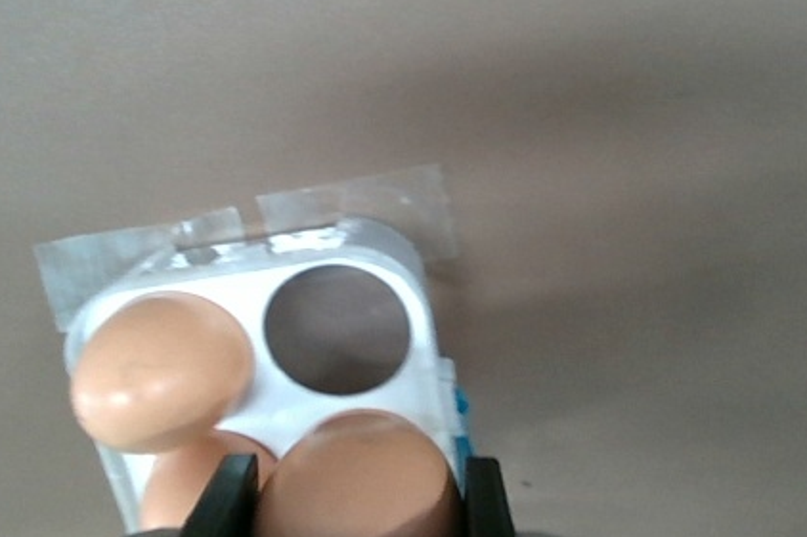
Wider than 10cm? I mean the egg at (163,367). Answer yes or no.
No.

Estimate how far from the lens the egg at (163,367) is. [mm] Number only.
186

